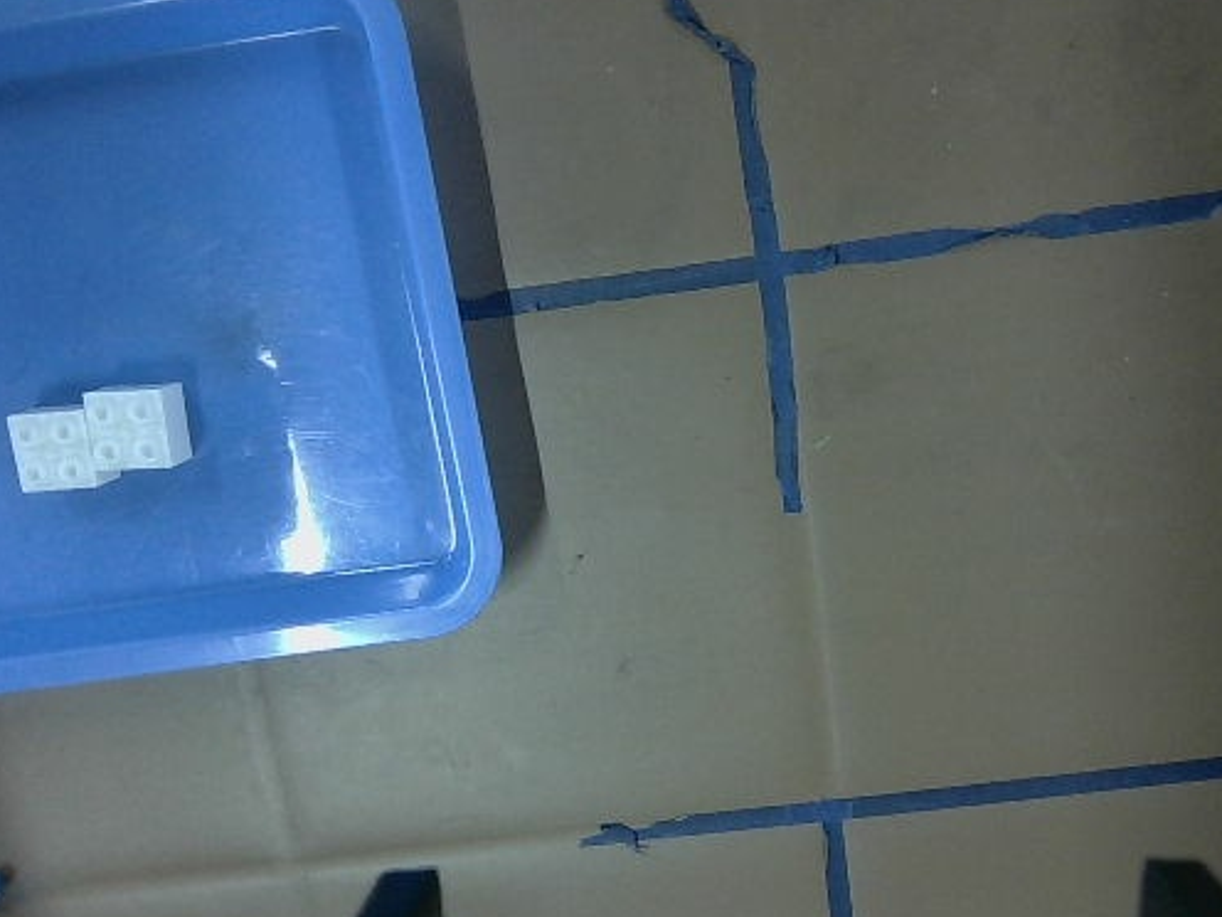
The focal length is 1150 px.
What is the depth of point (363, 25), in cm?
41.5
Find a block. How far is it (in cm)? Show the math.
Location: (139, 427)
Opposite edges: (89, 431), (184, 424)
Span in pixels = √((184 - 89)² + (431 - 424)²) = 95 px
Actual span ≈ 3.7 cm
Distance = focal length · actual span / span in pixels = 1150 · 3.7 / 95 = 44.8 cm
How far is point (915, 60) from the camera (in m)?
0.436
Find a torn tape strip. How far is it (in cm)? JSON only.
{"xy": [740, 70], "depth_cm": 43.9}
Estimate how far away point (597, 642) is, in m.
0.494
